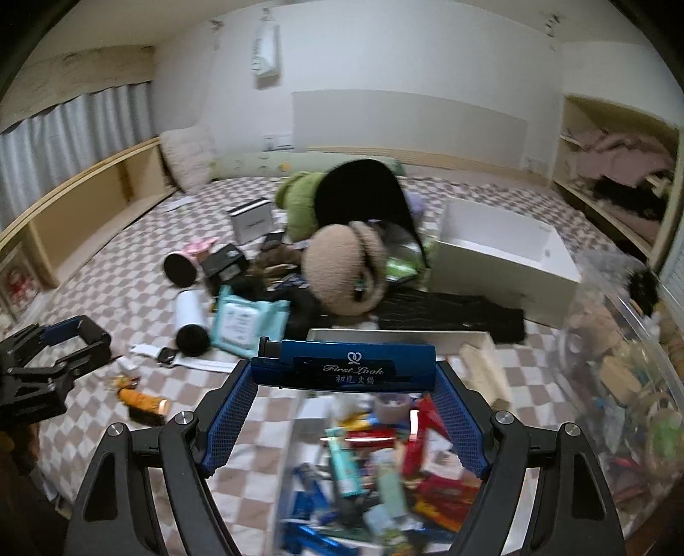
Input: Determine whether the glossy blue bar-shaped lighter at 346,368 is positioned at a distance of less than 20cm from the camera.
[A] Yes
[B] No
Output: A
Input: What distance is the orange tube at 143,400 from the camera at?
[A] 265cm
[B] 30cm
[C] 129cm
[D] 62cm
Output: B
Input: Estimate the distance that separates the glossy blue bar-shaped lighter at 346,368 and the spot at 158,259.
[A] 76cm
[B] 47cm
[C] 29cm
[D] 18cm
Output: A
